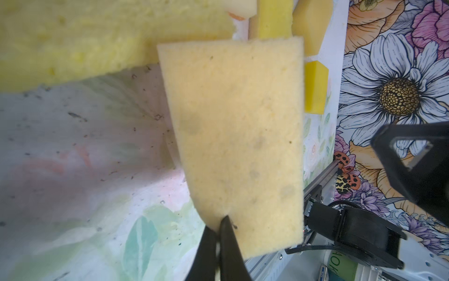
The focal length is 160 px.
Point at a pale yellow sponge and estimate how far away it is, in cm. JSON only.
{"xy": [238, 133], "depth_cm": 8.1}
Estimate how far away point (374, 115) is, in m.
0.505
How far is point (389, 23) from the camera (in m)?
0.453
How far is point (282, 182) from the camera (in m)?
0.091
